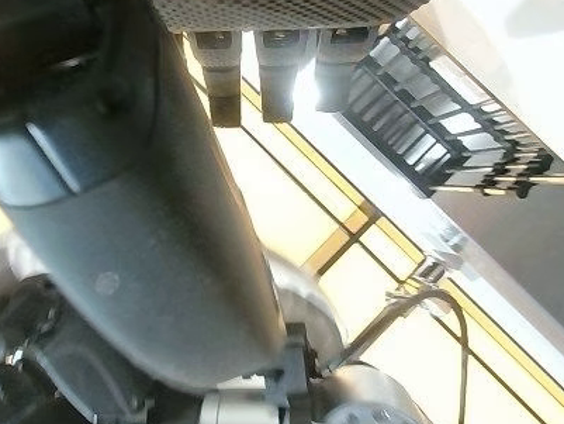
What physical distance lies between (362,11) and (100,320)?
0.252ft

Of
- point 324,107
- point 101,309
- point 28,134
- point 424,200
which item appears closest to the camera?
point 28,134

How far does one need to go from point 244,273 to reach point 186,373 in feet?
0.098

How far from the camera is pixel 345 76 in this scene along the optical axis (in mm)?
154

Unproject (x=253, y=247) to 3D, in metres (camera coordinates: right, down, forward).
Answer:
(-0.006, 0.007, 0.084)

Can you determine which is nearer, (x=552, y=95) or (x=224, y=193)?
(x=224, y=193)

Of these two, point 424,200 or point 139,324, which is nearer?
point 139,324

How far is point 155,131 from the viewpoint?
0.180 feet

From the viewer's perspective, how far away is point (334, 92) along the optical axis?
0.162 meters

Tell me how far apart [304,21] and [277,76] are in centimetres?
5.9

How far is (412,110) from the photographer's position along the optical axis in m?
0.518

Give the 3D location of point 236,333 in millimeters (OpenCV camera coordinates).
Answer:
(-10, 25, 90)

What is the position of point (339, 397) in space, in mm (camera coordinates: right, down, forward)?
(30, 100, 238)

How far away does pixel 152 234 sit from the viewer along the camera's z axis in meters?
0.062

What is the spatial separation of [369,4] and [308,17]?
0.57 inches

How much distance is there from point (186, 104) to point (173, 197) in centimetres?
1.4

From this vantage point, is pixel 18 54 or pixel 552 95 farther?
pixel 552 95

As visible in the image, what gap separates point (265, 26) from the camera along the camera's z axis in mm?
97

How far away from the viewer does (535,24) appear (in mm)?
185

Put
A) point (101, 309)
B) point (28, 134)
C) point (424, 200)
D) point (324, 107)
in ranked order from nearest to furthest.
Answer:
point (28, 134) → point (101, 309) → point (324, 107) → point (424, 200)

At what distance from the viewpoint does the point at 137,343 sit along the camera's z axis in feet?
0.253

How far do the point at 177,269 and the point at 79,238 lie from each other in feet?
0.055

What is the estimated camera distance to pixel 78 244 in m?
0.058
